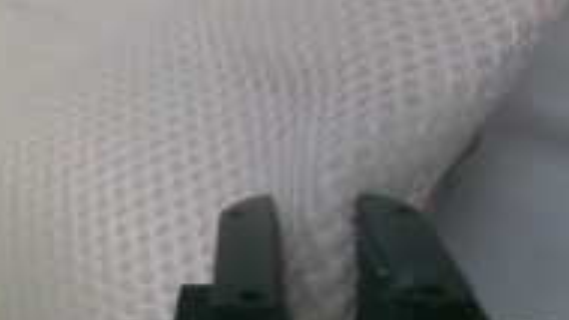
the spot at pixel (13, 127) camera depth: 174mm
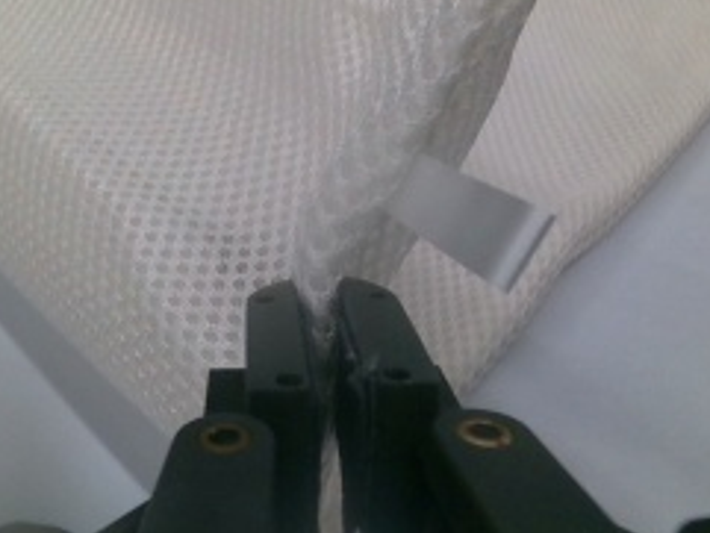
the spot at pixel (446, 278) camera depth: 181mm
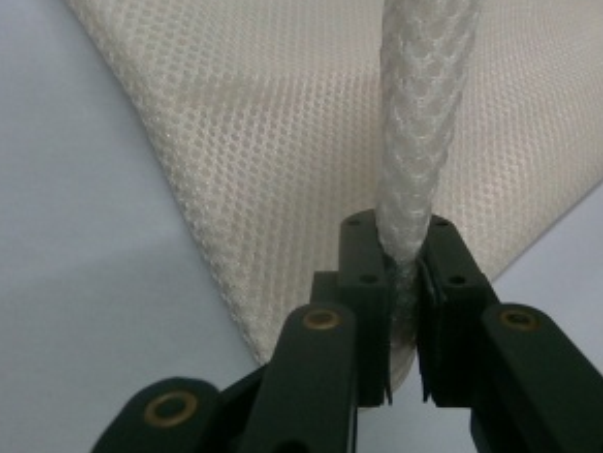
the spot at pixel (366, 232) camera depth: 96mm
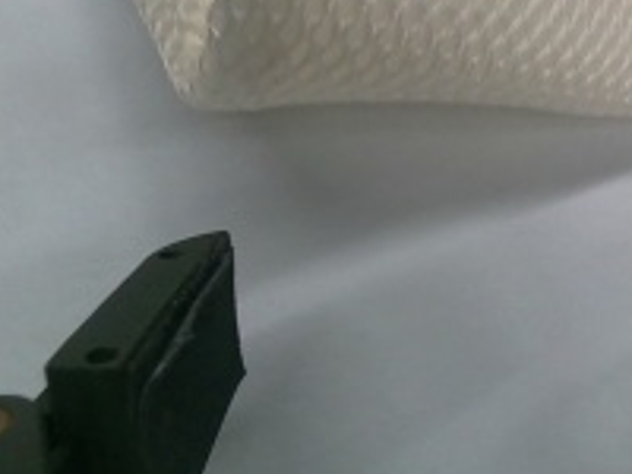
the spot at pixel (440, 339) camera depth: 128mm
